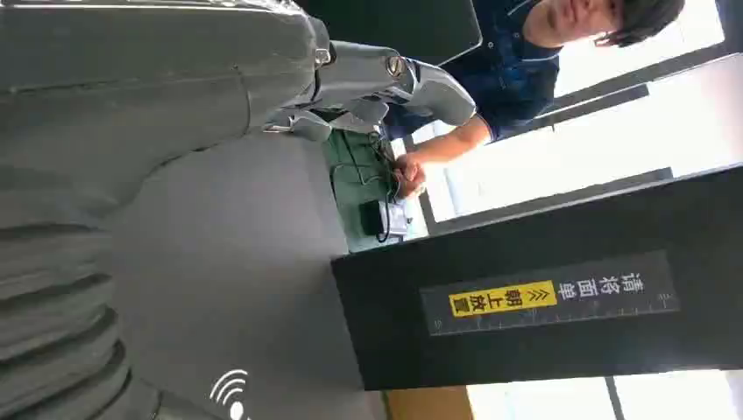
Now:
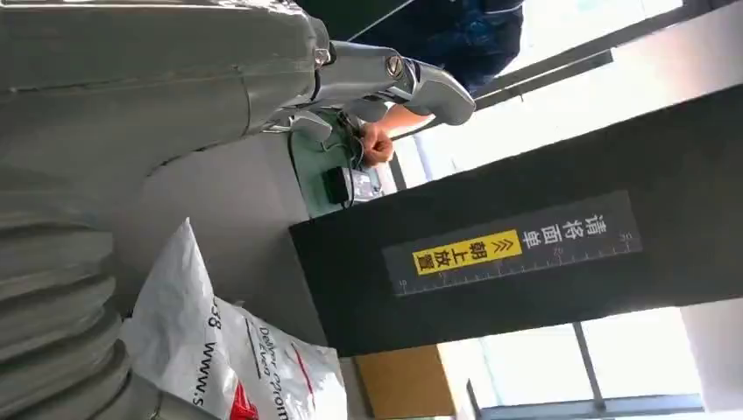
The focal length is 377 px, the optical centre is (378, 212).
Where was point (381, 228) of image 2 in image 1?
[420, 269]
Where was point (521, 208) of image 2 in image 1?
[558, 260]
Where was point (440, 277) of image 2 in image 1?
[475, 321]
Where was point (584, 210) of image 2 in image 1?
[621, 267]
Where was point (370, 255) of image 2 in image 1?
[407, 293]
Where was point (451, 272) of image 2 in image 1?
[486, 316]
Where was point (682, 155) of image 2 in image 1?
[723, 220]
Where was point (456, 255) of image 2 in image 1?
[491, 301]
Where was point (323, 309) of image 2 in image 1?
[359, 342]
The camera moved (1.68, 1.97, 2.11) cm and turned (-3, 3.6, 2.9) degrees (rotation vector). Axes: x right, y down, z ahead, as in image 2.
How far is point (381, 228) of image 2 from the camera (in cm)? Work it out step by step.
In image 1: (420, 269)
Lens distortion: small
Without the rotation = (420, 269) rotated by (3, -3.6, -2.9) degrees = (398, 247)
Parallax in y = 247 - 228 = 19 px
Pixels from centre = 247 - 212 = 35 px
Depth = (focal length * move down - pixels from centre * move ahead) / parallax = (377 * 1.97 - 35 * 2.11) / 19 = (742.69 - 73.85) / 19 = 668.84 / 19 = 35.2 cm
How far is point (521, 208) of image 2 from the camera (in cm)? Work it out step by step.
In image 1: (558, 260)
Lens distortion: small
Without the rotation = (558, 260) rotated by (3, -3.6, -2.9) degrees = (531, 231)
Parallax in y = 231 - 208 = 23 px
Pixels from centre = 231 - 212 = 19 px
Depth = (focal length * move down - pixels from centre * move ahead) / parallax = (377 * 1.97 - 19 * 2.11) / 23 = (742.69 - 40.09) / 23 = 702.6 / 23 = 30.5 cm
